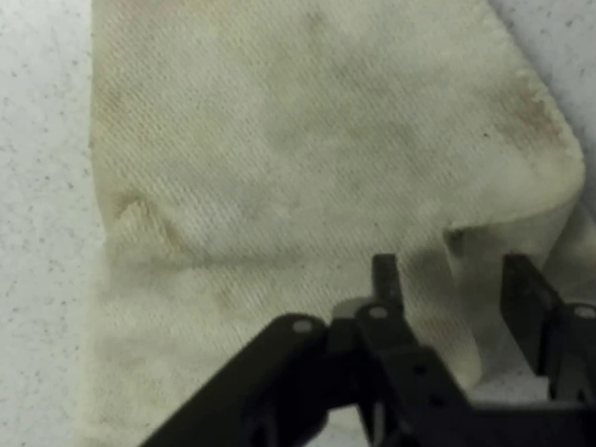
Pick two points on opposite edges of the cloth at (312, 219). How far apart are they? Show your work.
Physical size ≈ 17.9 cm
Opposite edges: (102, 219), (589, 219)
Size in pixels = 589 - 102 = 487 px
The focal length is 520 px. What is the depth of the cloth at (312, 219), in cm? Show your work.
Distance = focal length * physical size / size in pixels = 520 * 17.9 / 487 = 19.1 cm
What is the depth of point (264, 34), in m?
0.175
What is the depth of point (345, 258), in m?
0.195
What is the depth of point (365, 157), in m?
0.185
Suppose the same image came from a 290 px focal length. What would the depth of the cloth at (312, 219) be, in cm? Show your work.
Distance = focal length * physical size / size in pixels = 290 * 17.9 / 487 = 10.7 cm
